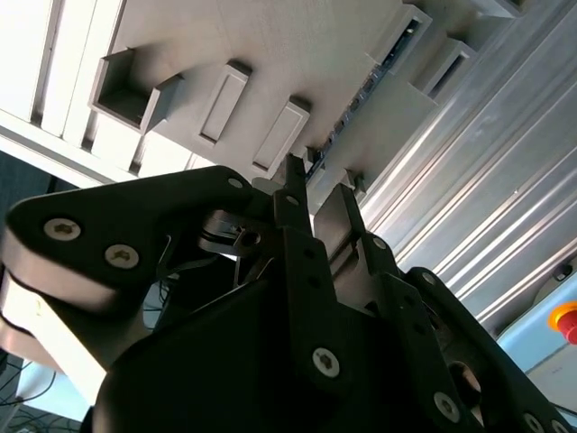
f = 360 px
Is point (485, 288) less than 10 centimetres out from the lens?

no

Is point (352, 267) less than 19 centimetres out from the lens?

yes

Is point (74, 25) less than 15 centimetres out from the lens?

no

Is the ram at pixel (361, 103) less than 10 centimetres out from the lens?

no

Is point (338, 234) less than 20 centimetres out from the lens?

yes

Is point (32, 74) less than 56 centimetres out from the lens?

yes

